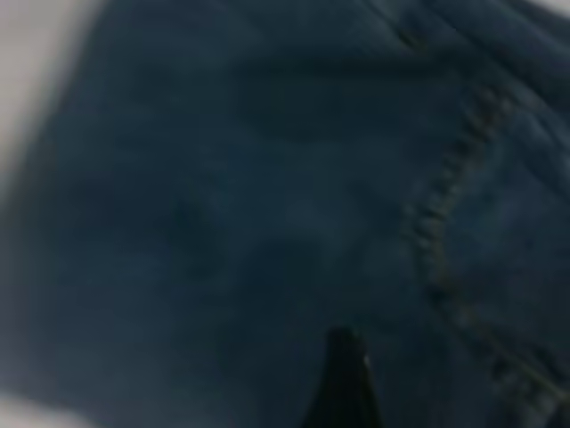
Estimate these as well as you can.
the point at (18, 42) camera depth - 22.1 cm
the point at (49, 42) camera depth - 22.2 cm
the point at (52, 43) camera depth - 22.3 cm
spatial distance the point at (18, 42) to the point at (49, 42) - 1.2 cm
